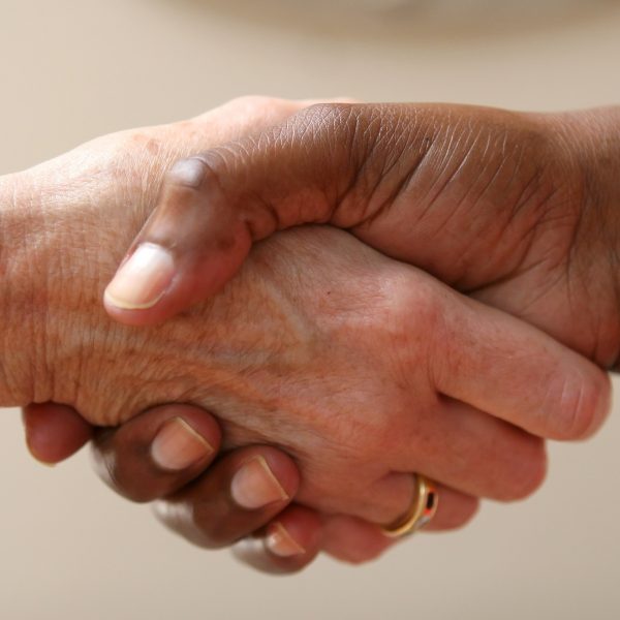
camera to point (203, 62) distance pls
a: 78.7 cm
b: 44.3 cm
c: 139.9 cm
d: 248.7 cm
b
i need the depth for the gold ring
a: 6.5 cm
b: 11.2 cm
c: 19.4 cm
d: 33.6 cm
d
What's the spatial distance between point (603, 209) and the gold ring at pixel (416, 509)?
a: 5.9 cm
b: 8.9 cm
b
